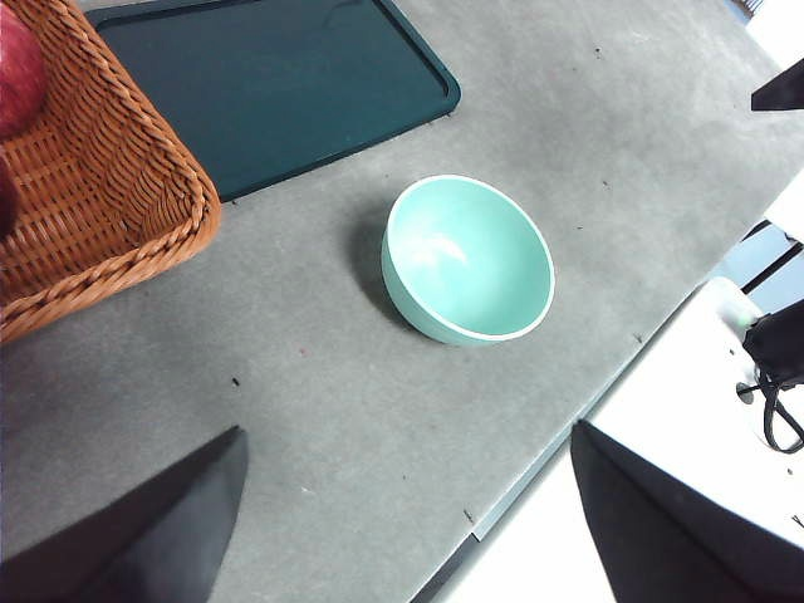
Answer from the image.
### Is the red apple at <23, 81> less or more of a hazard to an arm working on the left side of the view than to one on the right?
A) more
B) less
A)

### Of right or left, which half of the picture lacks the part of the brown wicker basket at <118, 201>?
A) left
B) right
B)

